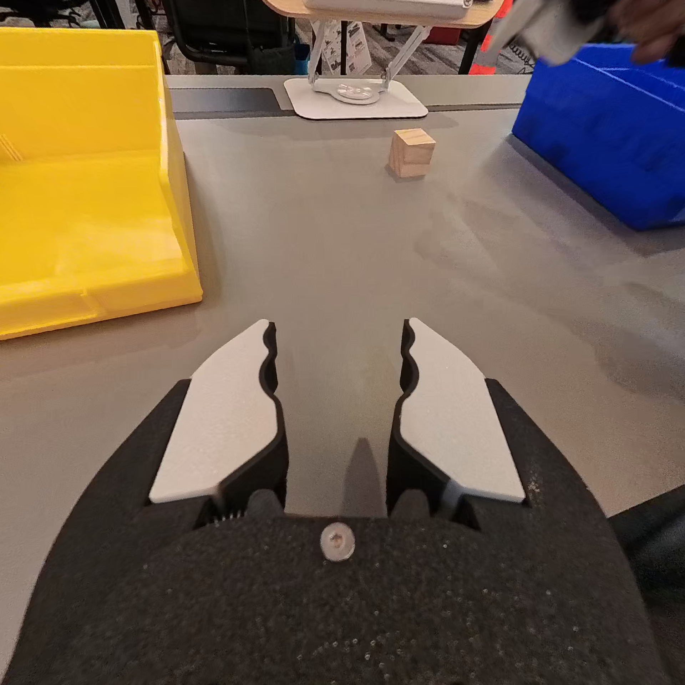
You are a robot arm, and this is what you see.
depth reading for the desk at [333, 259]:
11 in
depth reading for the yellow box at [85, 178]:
12 in
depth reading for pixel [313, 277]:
10 in
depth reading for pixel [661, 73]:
17 in
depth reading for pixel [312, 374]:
8 in
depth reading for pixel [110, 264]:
10 in
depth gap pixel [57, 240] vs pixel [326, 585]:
9 in
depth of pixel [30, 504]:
6 in
